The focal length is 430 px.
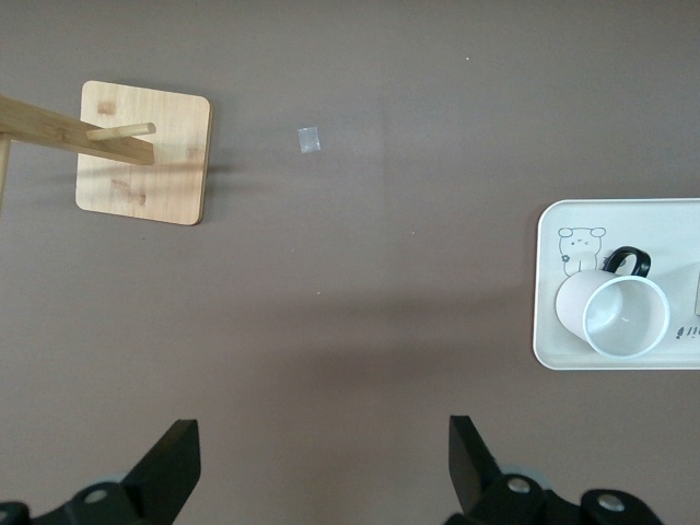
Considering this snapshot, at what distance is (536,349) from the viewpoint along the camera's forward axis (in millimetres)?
549

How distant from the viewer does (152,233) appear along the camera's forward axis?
1.801 ft

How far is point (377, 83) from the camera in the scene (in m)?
0.52

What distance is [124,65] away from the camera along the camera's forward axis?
20.59 inches

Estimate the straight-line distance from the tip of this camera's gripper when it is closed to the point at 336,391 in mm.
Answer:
417

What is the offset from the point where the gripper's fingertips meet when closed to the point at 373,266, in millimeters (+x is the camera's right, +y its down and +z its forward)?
(36, -63, 382)

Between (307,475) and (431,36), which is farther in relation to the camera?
(307,475)

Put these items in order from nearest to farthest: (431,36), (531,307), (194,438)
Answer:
1. (194,438)
2. (431,36)
3. (531,307)

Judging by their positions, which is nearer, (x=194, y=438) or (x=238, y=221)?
(x=194, y=438)

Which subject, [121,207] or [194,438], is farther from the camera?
[121,207]

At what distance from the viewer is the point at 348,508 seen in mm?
589

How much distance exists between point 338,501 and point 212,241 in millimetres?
397

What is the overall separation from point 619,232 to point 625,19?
9.97 inches

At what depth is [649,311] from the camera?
484 mm

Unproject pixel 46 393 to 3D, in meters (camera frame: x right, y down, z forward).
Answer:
(-0.424, 0.174, 0.581)

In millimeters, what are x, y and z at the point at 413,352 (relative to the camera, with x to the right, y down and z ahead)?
(80, 113, 558)

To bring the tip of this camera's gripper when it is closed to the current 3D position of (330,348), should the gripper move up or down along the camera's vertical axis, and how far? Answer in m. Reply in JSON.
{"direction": "down", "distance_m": 0.045}

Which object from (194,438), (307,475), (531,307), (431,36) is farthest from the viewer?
(307,475)

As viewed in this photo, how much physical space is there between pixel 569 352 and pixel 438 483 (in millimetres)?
252

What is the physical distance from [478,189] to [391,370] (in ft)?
0.85

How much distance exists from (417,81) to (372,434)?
46.1cm

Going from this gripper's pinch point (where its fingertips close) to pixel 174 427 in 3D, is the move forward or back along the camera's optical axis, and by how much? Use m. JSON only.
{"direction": "back", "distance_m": 0.025}

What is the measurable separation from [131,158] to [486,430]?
0.56 m

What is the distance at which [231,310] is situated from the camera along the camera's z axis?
55.8 centimetres

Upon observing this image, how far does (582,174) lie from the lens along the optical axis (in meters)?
0.52

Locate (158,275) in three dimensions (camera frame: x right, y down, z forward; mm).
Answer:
(-257, 10, 556)

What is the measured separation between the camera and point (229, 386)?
57.2cm
